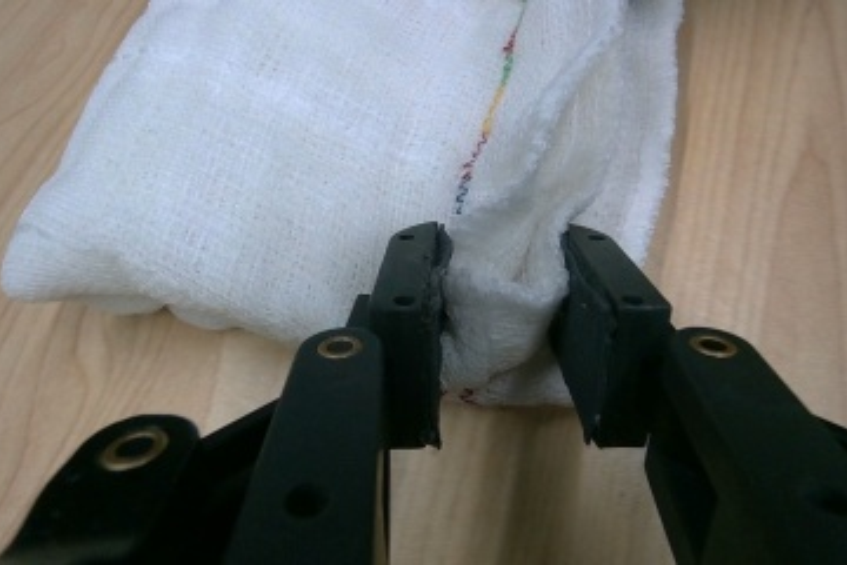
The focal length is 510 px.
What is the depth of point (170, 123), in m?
0.105
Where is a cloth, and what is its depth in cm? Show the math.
Position in the image: (299, 125)
Opposite edges: (31, 201), (659, 201)
Apparent size = 659 - 31 = 628 px
Actual size ≈ 12.9 cm
Distance = focal length · actual size / apparent size = 510 · 12.9 / 628 = 10.5 cm
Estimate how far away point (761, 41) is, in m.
0.140
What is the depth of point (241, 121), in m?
0.105
